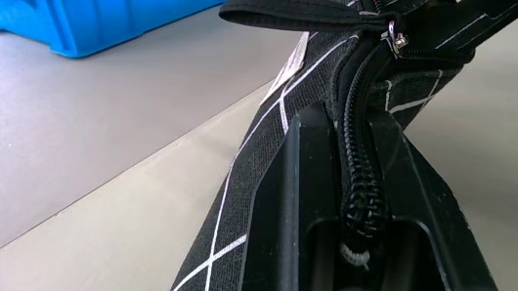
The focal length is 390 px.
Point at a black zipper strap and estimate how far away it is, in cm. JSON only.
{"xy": [255, 9], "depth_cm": 10.9}
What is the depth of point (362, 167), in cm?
6.7
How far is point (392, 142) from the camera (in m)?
0.074
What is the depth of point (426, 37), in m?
0.117
